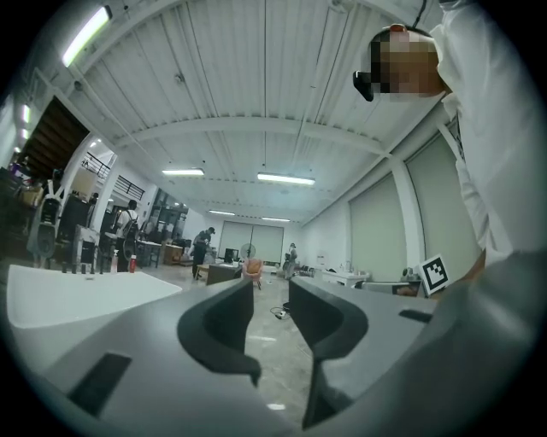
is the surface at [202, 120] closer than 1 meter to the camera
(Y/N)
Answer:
N
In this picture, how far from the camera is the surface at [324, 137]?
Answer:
1.62 meters
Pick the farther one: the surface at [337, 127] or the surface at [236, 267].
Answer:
The surface at [236, 267]
